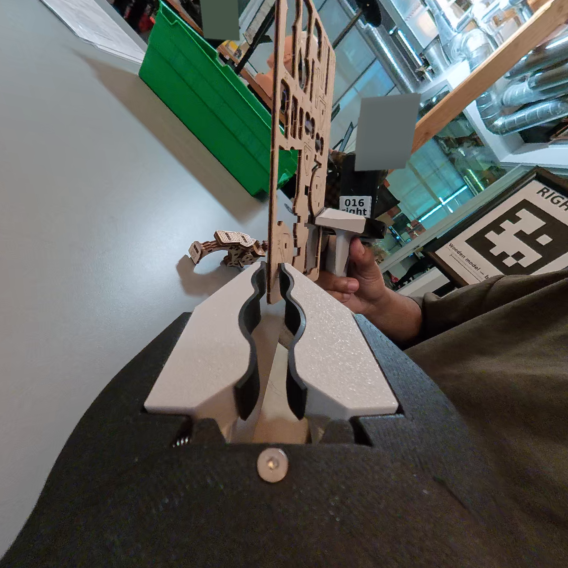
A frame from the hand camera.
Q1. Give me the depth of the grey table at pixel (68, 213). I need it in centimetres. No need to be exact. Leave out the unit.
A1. 17

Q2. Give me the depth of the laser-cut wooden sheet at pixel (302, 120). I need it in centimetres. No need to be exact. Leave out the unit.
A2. 16

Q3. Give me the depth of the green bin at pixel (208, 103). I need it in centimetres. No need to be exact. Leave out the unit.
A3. 42

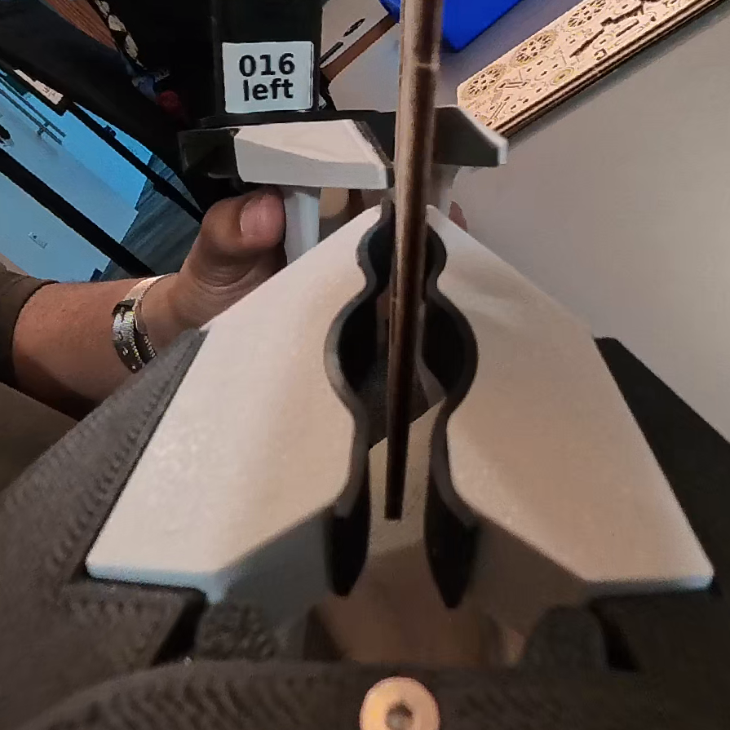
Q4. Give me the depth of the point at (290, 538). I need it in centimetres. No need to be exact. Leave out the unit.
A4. 7

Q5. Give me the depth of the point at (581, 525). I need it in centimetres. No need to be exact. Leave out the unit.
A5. 7

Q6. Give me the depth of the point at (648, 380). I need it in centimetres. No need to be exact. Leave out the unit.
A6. 9

